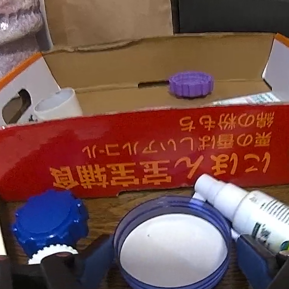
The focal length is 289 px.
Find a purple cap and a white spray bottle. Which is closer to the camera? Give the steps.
Purple cap: at (190, 84), depth ≈ 32.7 cm
White spray bottle: at (266, 217), depth ≈ 15.5 cm
Comparison: 15.5 < 32.7
Answer: white spray bottle
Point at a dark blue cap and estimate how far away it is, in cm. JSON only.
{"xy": [48, 218], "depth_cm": 17.2}
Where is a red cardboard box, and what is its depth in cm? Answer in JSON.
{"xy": [138, 150], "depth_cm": 18.3}
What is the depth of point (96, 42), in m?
0.401
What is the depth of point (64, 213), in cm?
17.6
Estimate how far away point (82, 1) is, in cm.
36.6
